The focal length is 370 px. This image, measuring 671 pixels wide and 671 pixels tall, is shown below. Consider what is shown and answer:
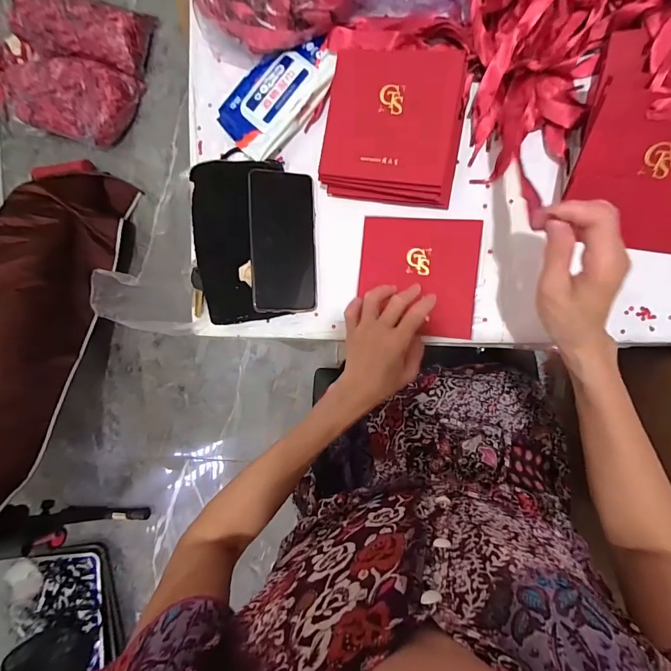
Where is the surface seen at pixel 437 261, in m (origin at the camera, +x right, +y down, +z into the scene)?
(0.122, -0.087, 0.434)

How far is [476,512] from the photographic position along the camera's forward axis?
0.310 m

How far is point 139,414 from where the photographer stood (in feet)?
5.057

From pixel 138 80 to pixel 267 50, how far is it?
1230 millimetres

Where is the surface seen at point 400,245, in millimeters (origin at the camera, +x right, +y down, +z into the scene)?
(79, -108, 446)

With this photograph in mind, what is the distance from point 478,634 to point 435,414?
35.2 centimetres

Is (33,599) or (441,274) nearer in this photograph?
(441,274)

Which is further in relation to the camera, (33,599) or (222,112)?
(33,599)

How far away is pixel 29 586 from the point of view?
1.459m

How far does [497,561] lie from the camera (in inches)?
9.36

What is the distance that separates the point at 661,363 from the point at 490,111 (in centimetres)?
35.1

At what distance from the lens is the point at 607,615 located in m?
0.207

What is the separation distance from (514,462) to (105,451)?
158.6 cm

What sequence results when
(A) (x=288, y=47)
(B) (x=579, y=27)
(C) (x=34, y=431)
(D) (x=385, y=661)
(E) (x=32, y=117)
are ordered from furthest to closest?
(E) (x=32, y=117) > (C) (x=34, y=431) > (A) (x=288, y=47) > (B) (x=579, y=27) > (D) (x=385, y=661)

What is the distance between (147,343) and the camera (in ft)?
4.735

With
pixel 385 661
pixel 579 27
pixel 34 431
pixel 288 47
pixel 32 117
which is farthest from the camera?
pixel 32 117

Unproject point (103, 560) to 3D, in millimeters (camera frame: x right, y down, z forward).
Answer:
(-908, 890, 1474)

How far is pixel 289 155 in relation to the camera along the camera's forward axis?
47.8 centimetres

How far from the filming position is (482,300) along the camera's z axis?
0.429m

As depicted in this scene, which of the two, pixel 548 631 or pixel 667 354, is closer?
pixel 548 631

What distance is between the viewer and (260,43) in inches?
17.75

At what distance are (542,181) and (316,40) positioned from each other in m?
0.313

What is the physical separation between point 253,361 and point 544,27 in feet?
3.938
